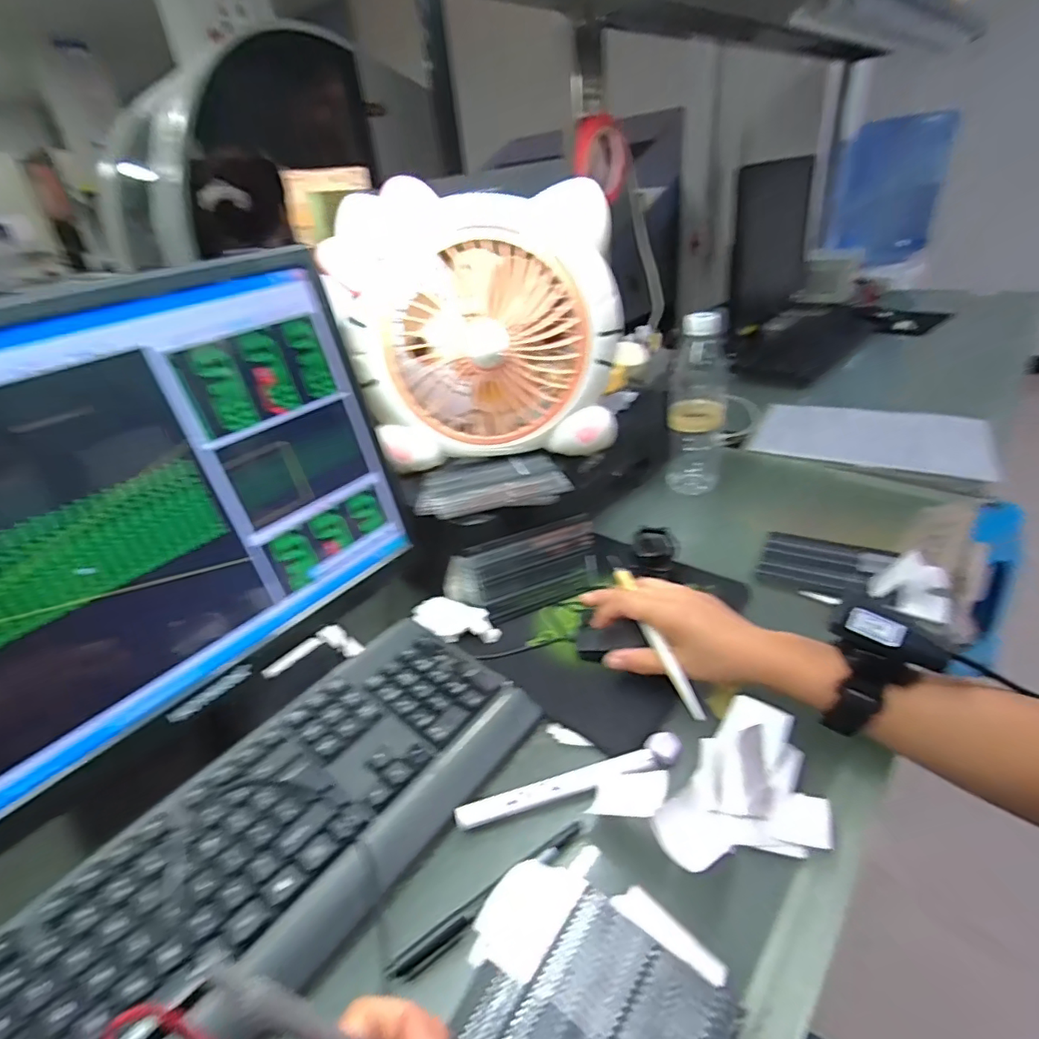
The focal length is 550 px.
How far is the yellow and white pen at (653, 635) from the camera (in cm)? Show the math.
Edges: (616, 567), (700, 721)
Actual size across the line of sight ≈ 14.6 cm
Size in pixels = √((700 − 616)² + (721 − 567)²) = 175 px
Distance from the camera = focal length × actual size / size in pixels = 550 × 14.6 / 175 = 45.9 cm
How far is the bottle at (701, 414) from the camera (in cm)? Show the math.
Edges: (706, 310), (691, 495)
Actual size across the line of sight ≈ 24.7 cm
Size in pixels = √((706 − 691)² + (495 − 310)²) = 186 px
Distance from the camera = focal length × actual size / size in pixels = 550 × 24.7 / 186 = 73.0 cm
